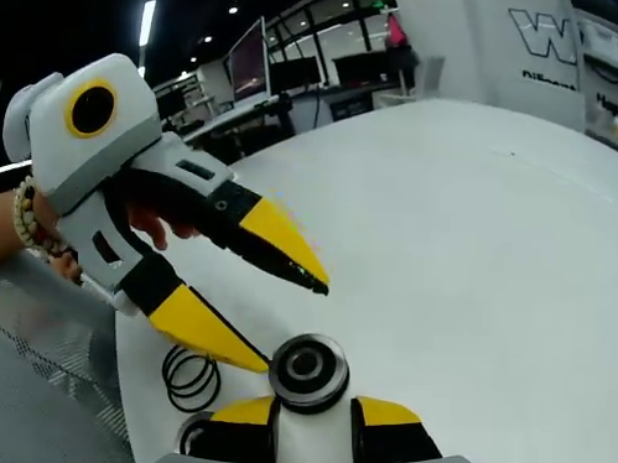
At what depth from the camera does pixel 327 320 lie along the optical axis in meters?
0.166

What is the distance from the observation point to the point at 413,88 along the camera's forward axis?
1.808 m

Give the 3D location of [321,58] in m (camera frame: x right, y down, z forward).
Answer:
(0.161, -2.588, 3.274)

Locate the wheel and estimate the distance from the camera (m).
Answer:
[309, 374], 0.114 m

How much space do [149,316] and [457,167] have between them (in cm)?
36.9

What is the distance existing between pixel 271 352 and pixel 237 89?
86.4cm

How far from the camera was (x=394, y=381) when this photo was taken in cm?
11.9

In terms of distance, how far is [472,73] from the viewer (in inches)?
53.35

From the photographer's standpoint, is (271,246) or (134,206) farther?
(134,206)

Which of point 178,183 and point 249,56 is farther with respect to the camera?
point 249,56

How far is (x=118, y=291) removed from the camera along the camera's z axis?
0.273 feet

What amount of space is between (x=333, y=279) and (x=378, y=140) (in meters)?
0.360

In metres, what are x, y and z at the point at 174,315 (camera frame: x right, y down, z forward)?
(-0.050, 0.029, 0.083)

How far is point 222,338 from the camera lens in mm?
85

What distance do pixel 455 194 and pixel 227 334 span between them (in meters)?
0.267

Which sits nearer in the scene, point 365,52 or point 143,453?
point 143,453

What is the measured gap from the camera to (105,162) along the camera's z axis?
0.326 ft

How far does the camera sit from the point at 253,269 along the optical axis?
22.9cm
